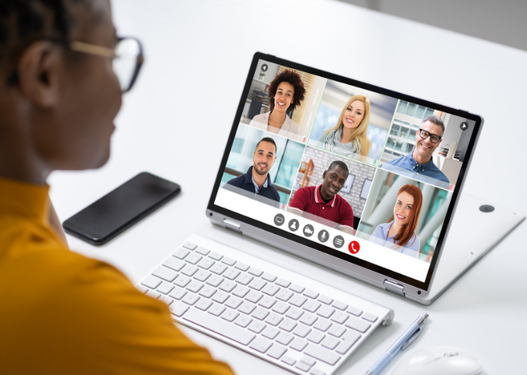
Q1. How far is the laptop screen at <346, 167> from where the picture was taken? Reply in plain English.
A1. 99.1 cm from the camera.

Q2. What's the camera's distance to the spot at pixel <189, 189>? Reply in plain English.
A2. 113.6 cm or so.

Q3. I want to know how far the keyboard key at <219, 326> is from the camera. Reply in plain English.
A3. Close to 91.4 cm.

Q4. The spot at pixel <421, 212> or the spot at pixel <182, 197>, which one's closer? Reply in plain English.
A4. I'd say the spot at pixel <421, 212>.

Q5. Depth of the black smartphone from the viewer? Reply in plain English.
A5. That's 107.8 cm.

Q6. Give the 3D distance separating the keyboard key at <219, 326> and the laptop screen at <346, 167>. Reply in plain English.
A6. Roughly 24.3 cm in a straight line.

Q7. Straight-line distance, the spot at pixel <189, 189> to the black smartphone at <120, 208>? Reply in plain English.
A7. Close to 10.5 cm.

Q8. depth of the spot at pixel <495, 286>
Reply in plain English.
A8. It's 101.2 cm away.

